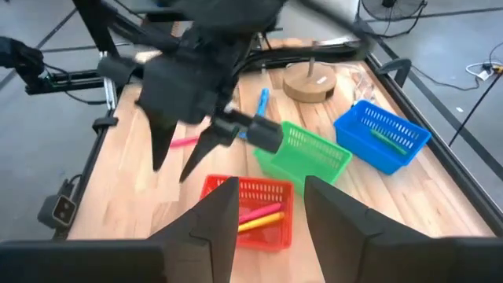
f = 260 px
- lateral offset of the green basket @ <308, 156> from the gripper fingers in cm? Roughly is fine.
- 11 cm right.
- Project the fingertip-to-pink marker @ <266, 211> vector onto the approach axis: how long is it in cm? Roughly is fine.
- 28 cm.
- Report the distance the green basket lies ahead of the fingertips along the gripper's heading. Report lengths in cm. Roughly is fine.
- 39 cm.
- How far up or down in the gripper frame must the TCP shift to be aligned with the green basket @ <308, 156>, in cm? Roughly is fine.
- 16 cm down.
